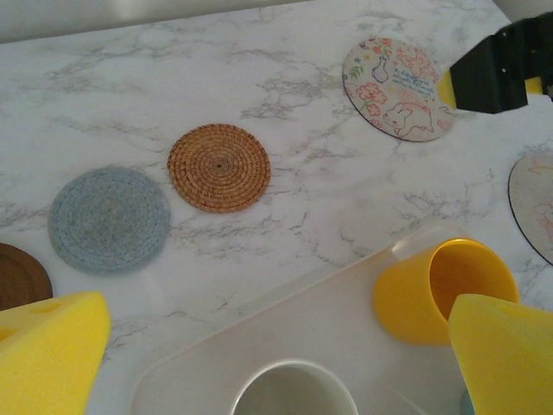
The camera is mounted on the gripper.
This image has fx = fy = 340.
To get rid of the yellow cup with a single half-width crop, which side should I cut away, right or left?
right
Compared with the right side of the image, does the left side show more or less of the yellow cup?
less
